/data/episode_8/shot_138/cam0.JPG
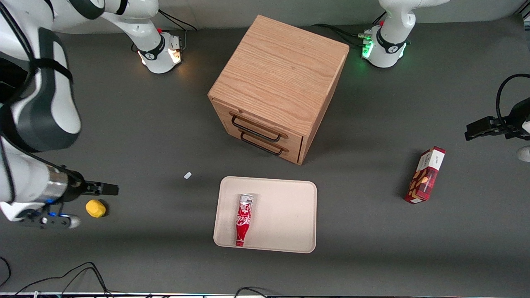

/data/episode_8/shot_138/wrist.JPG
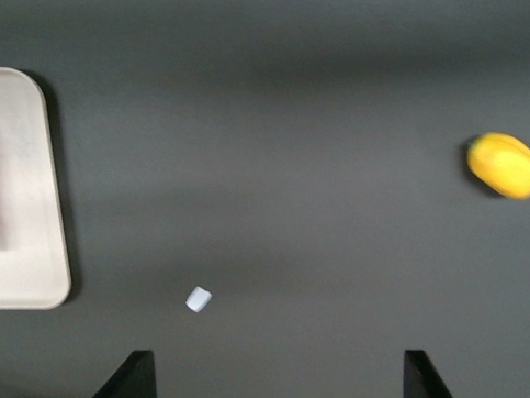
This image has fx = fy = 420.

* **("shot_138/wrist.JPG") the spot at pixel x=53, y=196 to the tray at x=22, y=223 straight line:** 5.1 centimetres
